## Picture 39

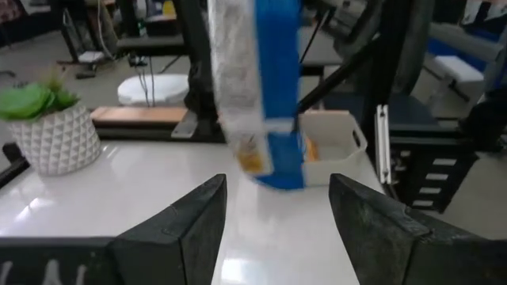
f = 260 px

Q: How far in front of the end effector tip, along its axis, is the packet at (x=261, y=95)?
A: 0.022 m.
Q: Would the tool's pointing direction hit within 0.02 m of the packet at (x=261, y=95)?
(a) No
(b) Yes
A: (a) No
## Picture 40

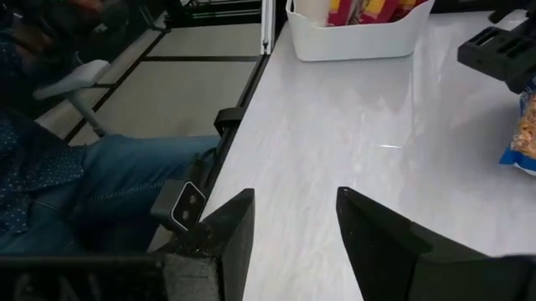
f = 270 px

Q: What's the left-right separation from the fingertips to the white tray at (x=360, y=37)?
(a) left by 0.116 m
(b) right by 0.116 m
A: (b) right by 0.116 m
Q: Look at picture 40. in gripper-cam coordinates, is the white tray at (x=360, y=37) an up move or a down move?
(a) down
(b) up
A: (b) up
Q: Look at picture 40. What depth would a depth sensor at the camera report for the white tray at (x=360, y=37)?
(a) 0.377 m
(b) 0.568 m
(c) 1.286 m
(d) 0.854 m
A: (a) 0.377 m
